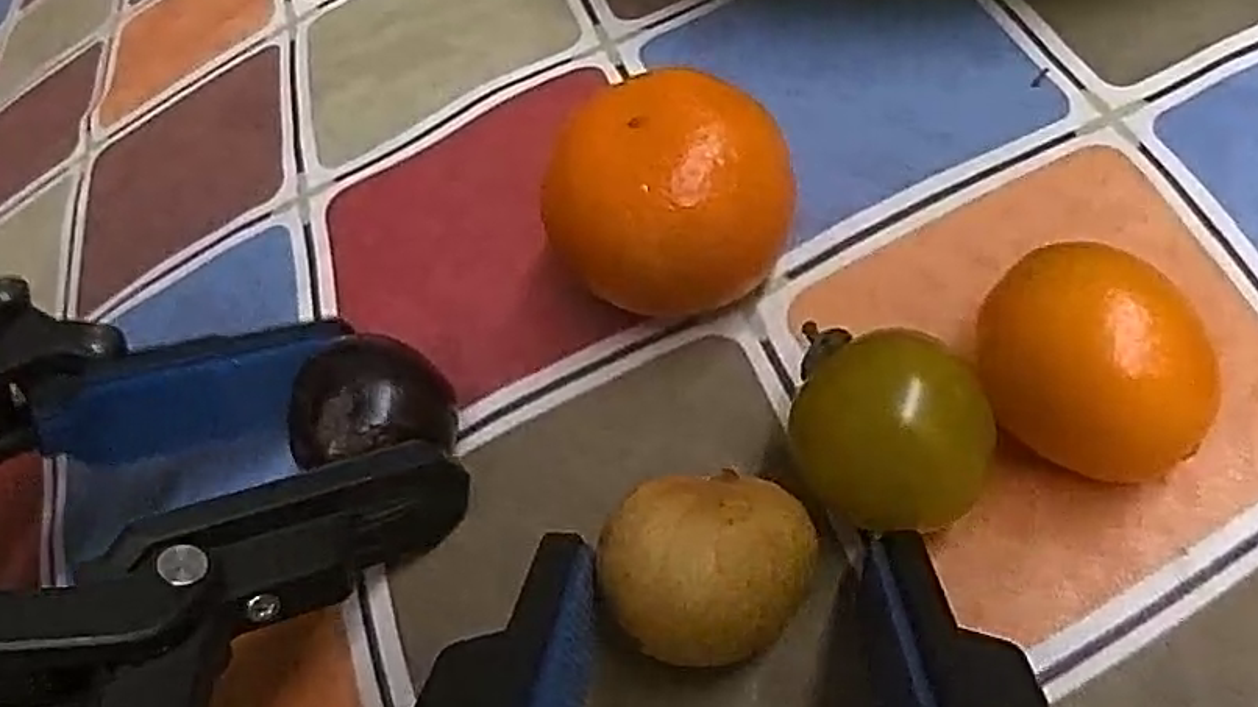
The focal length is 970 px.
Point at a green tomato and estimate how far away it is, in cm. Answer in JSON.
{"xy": [890, 428], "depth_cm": 11.6}
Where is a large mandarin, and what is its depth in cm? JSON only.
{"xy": [668, 189], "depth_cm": 13.6}
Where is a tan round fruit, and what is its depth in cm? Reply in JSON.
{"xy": [707, 568], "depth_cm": 11.1}
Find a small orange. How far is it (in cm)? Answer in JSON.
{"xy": [1096, 361], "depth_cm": 11.4}
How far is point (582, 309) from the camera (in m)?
0.165
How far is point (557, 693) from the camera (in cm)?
9.5
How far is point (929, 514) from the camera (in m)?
0.117
